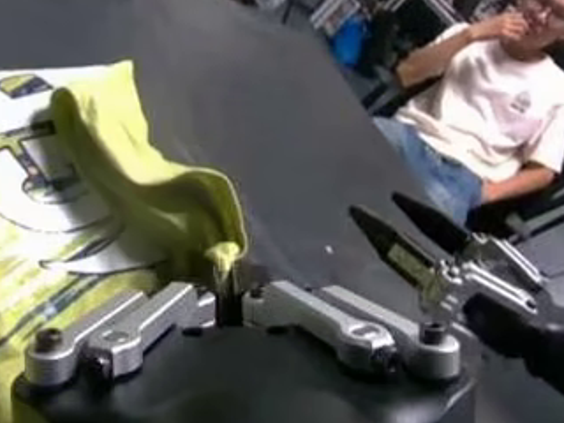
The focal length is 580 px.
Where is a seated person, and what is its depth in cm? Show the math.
Pixel: (497, 101)
Edge pixels: (470, 23), (560, 173)
Apparent size = sqrt((560 - 470)^2 + (173 - 23)^2) = 175 px
Real size ≈ 44.5 cm
Distance from the camera = focal length * real size / apparent size = 580 * 44.5 / 175 = 147.5 cm
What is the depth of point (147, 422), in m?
0.138
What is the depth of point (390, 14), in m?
3.919
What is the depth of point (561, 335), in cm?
30.4
